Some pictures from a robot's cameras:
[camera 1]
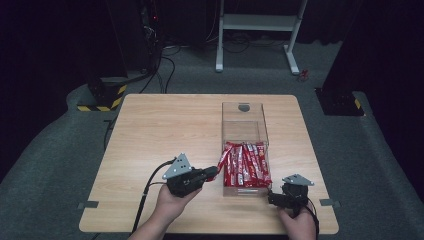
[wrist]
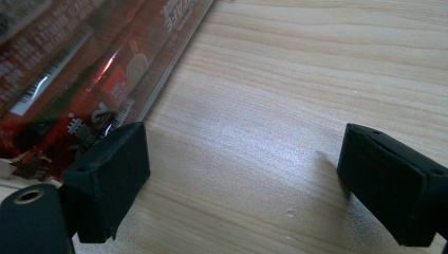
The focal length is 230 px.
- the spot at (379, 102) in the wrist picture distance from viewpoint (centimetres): 11.4
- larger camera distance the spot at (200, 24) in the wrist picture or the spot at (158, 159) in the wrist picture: spot at (200, 24) in the wrist picture
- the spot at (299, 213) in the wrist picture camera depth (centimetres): 9.1
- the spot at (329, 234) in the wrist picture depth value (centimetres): 8.8
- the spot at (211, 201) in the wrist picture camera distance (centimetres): 9.4
